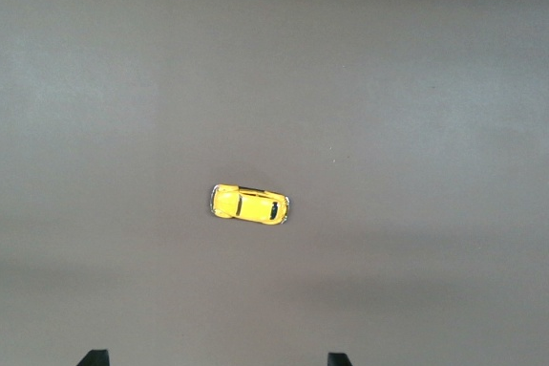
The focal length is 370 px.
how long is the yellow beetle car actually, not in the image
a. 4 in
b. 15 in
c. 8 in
a. 4 in
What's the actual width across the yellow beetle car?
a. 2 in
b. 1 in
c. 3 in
a. 2 in
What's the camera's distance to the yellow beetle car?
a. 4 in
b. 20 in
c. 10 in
b. 20 in
